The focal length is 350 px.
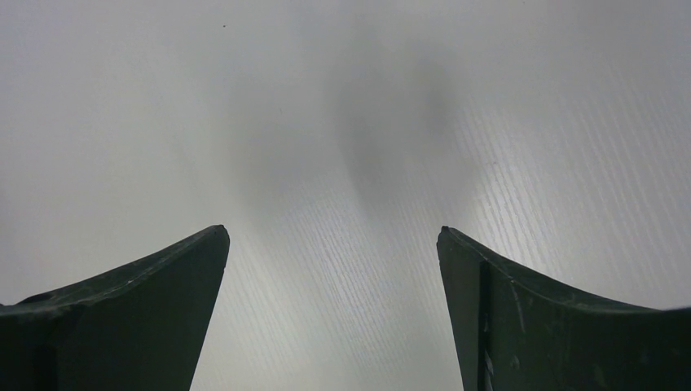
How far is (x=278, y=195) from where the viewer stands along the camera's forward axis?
0.251 m

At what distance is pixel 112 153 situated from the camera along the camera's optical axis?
28.2cm

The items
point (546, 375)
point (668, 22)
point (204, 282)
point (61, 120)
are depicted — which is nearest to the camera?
point (546, 375)

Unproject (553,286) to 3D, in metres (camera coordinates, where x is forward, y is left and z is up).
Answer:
(0.084, -0.051, -0.022)

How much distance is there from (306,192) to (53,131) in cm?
23.4

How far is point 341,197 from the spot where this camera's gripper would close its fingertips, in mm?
91

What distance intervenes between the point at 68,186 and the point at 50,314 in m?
0.304

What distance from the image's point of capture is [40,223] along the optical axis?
1.030ft

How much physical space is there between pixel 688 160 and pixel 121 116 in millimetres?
376

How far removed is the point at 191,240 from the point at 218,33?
0.593 ft

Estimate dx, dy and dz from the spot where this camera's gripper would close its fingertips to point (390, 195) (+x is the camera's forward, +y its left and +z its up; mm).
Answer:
(81, -38, 16)

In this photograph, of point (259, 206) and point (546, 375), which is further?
point (259, 206)

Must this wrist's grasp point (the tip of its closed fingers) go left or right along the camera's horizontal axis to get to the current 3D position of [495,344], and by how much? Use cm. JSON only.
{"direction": "right", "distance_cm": 4.5}

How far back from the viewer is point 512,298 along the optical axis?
0.080 meters

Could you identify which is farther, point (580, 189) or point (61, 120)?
point (61, 120)

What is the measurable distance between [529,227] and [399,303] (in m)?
0.096

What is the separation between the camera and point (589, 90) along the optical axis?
0.194m

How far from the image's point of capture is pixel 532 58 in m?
0.199

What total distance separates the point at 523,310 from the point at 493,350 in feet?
0.072

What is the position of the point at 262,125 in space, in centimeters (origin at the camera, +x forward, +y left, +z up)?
(24.6, 5.6, 4.8)

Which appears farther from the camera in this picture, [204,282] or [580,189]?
[580,189]

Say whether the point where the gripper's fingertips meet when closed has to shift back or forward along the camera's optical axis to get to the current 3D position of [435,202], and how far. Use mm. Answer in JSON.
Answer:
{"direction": "forward", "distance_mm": 74}

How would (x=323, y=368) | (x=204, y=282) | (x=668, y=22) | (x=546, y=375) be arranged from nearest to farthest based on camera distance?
(x=546, y=375) < (x=204, y=282) < (x=668, y=22) < (x=323, y=368)

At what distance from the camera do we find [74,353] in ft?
0.219

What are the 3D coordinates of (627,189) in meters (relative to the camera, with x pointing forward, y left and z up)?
(0.196, -0.162, 0.002)

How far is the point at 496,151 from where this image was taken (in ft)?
0.690

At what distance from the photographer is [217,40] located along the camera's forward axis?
246 millimetres
